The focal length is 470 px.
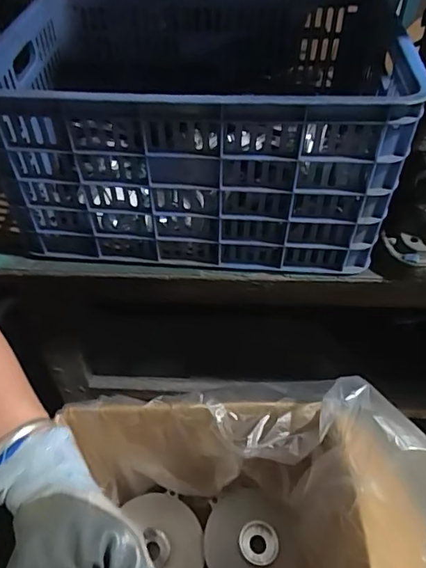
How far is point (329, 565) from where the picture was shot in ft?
1.234

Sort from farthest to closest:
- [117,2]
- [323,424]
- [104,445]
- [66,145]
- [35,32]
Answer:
[117,2]
[35,32]
[66,145]
[104,445]
[323,424]

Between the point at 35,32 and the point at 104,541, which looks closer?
the point at 104,541

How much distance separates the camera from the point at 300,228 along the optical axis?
0.753 m

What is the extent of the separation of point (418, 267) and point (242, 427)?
447 mm

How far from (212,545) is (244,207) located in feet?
1.569

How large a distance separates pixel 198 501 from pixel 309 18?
0.822 m

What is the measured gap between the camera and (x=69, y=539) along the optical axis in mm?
294

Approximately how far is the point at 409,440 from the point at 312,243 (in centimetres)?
40.4

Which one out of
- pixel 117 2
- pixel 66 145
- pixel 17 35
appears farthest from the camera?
pixel 117 2

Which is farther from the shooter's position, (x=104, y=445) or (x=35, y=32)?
(x=35, y=32)

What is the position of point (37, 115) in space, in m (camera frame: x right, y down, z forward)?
(-0.229, -0.219, 0.591)

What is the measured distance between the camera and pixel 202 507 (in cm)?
54.7

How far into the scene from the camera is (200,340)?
5.470 feet

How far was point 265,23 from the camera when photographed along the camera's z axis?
83.3 centimetres

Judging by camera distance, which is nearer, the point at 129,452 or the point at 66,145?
the point at 129,452

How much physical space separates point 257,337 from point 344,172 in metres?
0.995

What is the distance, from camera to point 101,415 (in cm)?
43.2

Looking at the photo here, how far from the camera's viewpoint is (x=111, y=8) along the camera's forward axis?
0.894 m

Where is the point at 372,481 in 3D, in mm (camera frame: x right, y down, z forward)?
(117, 144, 364)

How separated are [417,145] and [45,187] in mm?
651

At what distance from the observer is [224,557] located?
51.5 cm

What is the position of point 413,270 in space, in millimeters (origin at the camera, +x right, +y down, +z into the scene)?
(303, -22, 732)
